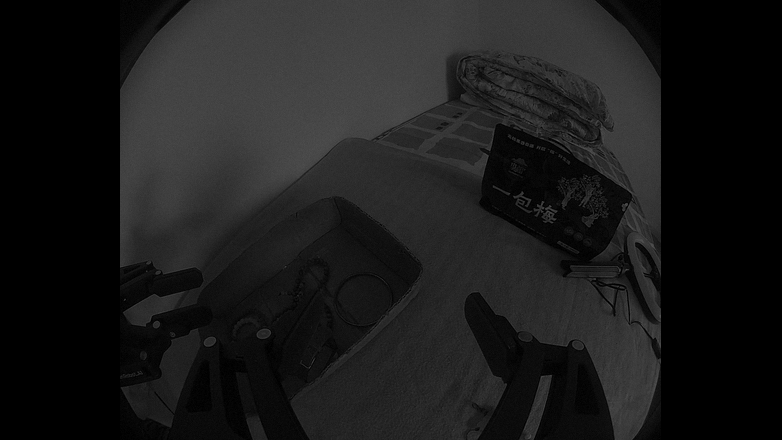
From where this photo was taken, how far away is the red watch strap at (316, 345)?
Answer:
~159 mm
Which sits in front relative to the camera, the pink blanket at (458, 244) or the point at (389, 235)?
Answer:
the point at (389, 235)
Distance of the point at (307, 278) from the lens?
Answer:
~256 mm
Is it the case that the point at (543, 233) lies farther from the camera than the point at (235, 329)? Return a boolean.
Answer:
true
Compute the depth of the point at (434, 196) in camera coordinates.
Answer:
~350 mm
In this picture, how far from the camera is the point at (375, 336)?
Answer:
~215 mm
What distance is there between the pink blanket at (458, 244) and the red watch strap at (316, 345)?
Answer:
~225 mm
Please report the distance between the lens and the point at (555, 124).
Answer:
~585 mm
